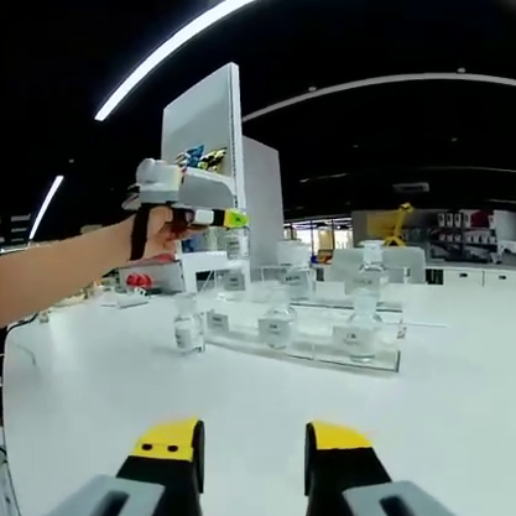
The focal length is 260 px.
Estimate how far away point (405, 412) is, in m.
0.192
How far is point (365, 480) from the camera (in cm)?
6.1
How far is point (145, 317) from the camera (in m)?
0.664
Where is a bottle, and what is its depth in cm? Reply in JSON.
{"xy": [189, 337], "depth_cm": 37.6}
